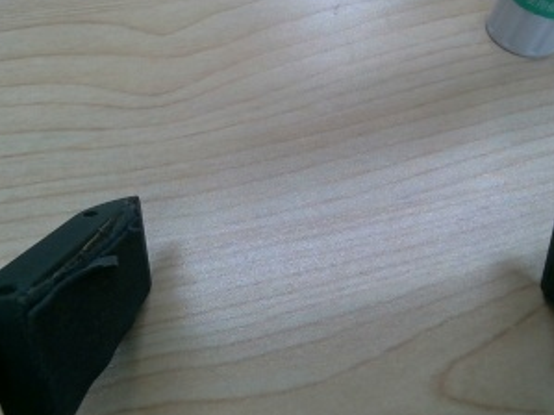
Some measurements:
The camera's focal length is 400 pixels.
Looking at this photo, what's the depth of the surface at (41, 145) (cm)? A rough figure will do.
Approximately 12 cm.
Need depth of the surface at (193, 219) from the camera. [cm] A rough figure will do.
Depth: 10 cm.
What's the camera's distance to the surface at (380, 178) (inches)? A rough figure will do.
Close to 4 in.
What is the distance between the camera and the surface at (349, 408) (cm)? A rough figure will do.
Its depth is about 8 cm.
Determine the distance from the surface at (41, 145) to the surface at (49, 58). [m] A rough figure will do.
About 0.03 m, straight-line.
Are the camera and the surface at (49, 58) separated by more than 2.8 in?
yes
